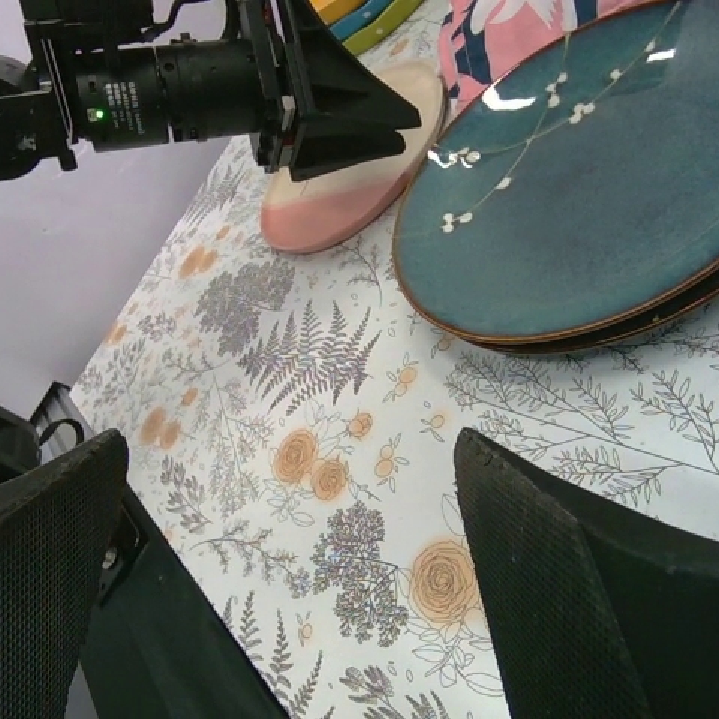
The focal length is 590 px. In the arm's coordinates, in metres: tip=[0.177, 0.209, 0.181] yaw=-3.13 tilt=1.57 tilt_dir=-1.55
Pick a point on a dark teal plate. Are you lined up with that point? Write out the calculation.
Dark teal plate: pixel (601, 180)
Spot straight below the gripper: (569, 602)
Gap right in the picture ≈ 0.086 m
Gap up in the picture ≈ 0.206 m
Picture right, in the arm's axes = (cos(yaw), sin(yaw)) = (cos(-3.13), sin(-3.13)) = (-1.000, -0.012)
Picture up, in the arm's axes = (-sin(yaw), cos(yaw)) = (0.012, -1.000)
Move = gap right × picture right + gap up × picture up = 0.086 × (-1.000, -0.012) + 0.206 × (0.012, -1.000) = (-0.084, -0.207) m
New position = tip + move = (0.177, 0.209) + (-0.084, -0.207) = (0.093, 0.002) m
Length of the move = √((-0.084)² + (-0.207)²) = 0.223 m
Lined up (within 0.02 m)? 0.223 ≥ 0.02, so no
